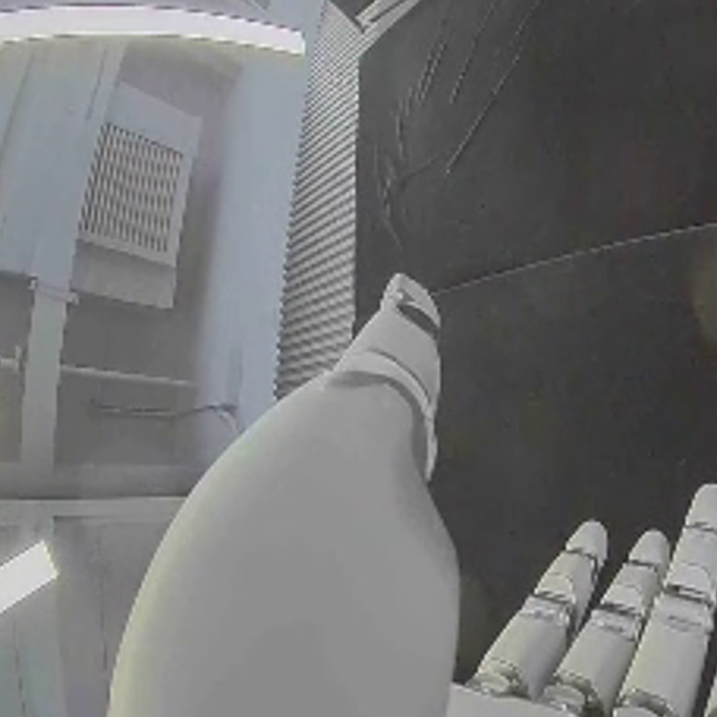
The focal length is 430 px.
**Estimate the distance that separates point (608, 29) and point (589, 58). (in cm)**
around 6.3 cm

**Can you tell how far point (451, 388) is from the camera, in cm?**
around 84.8 cm

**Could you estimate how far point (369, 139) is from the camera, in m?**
around 1.218 m

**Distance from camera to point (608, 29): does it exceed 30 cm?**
yes

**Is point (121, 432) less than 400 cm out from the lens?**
yes

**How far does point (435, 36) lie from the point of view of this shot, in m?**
around 1.048 m

